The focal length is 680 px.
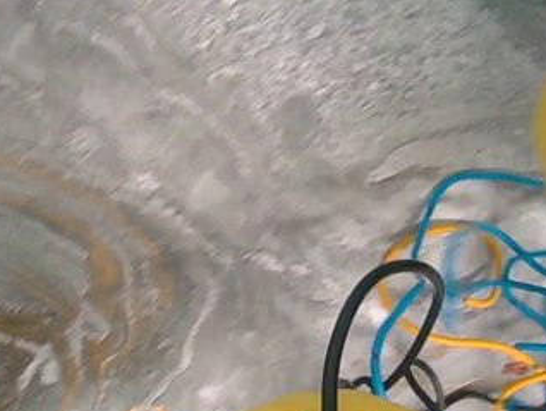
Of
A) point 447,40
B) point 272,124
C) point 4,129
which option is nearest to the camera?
point 4,129

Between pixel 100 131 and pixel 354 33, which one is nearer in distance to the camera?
pixel 100 131

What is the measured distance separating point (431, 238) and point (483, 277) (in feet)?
0.06

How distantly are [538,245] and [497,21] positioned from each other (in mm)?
65

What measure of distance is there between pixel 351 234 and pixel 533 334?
0.208ft

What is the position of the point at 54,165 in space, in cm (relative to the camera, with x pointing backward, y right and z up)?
(-14.2, -4.5, 0.8)

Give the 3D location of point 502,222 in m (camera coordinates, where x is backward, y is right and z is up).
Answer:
(-0.183, 0.064, -0.005)

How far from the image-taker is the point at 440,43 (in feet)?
0.59

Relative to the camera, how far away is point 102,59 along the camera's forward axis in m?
0.15

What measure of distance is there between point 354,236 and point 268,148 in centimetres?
3.1

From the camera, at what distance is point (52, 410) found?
5.45 inches

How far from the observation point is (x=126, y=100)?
148 mm

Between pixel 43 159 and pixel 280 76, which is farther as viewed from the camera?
pixel 280 76

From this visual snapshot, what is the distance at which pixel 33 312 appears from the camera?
0.14 m

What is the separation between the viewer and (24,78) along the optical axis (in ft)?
0.46

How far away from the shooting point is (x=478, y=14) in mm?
186

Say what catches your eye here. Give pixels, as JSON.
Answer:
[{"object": "black cable", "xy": [345, 320]}]

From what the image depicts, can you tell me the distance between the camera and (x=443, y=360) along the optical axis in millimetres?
173
